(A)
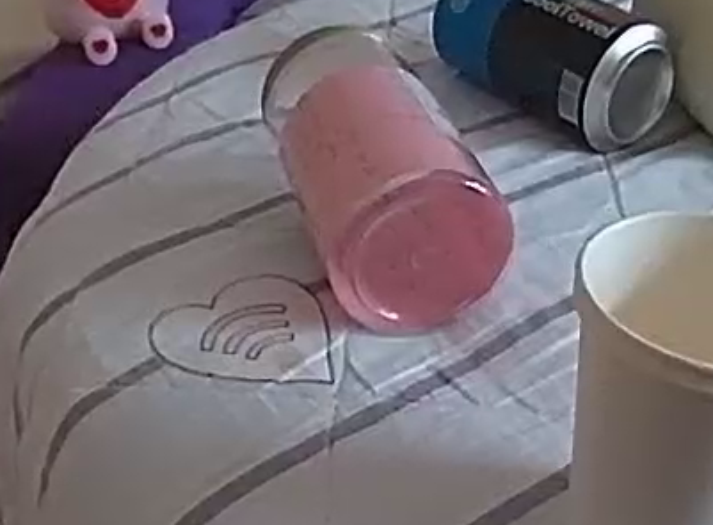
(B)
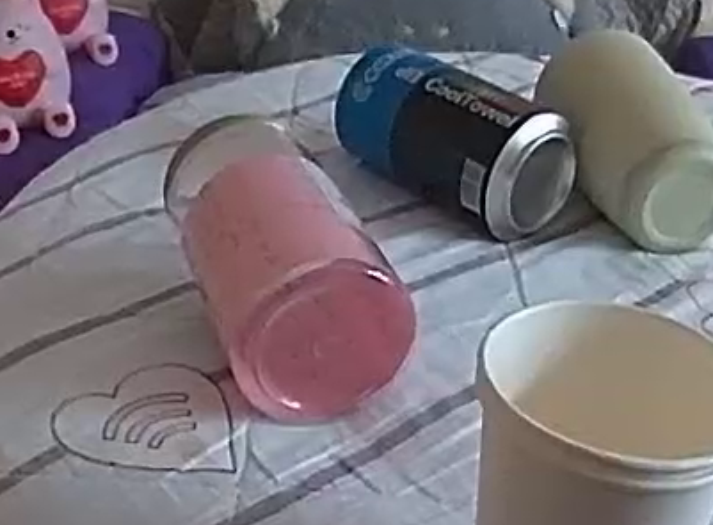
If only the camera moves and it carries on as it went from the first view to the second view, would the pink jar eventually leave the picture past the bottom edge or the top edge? the bottom edge
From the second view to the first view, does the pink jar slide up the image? yes
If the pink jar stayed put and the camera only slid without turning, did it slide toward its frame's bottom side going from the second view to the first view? yes
